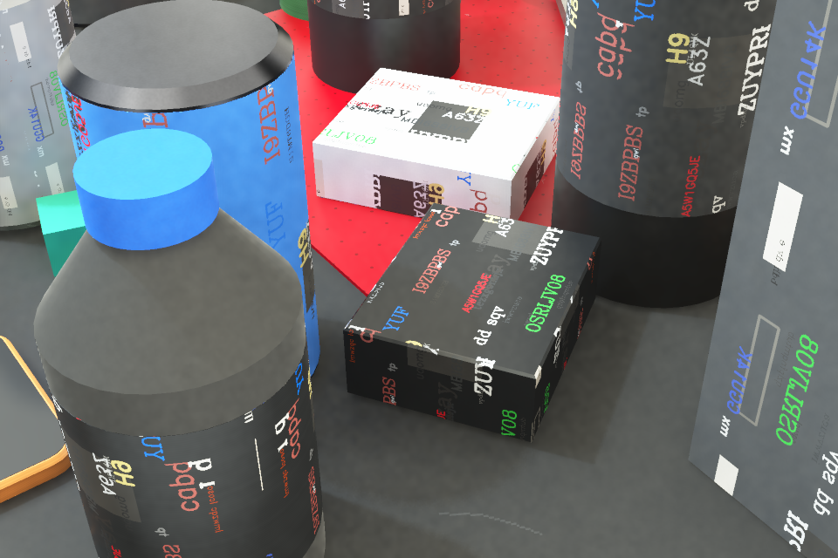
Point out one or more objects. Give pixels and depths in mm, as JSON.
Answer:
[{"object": "box", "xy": [436, 146], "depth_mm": 445}]

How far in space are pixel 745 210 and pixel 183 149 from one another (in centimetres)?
14.3

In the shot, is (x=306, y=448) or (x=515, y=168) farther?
(x=515, y=168)

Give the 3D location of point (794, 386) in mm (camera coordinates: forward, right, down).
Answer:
(294, 100, 29)

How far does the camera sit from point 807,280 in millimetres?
277

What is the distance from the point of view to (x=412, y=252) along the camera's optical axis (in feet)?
1.26

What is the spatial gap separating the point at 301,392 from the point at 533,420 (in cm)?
9.8

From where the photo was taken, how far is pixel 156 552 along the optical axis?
10.79 inches

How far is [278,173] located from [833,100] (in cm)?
15.0

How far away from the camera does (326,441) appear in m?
0.35

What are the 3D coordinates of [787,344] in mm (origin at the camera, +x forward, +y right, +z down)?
(291, 97, 17)

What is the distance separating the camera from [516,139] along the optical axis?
0.45m

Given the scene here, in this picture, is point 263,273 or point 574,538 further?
point 574,538

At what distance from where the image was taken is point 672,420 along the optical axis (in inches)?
14.19

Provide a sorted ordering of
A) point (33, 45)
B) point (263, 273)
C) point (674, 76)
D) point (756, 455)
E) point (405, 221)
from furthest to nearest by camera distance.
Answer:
point (405, 221) > point (33, 45) > point (674, 76) > point (756, 455) > point (263, 273)

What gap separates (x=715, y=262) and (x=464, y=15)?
0.27 m

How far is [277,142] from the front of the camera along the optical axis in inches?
12.26

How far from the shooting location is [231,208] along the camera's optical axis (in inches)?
12.22
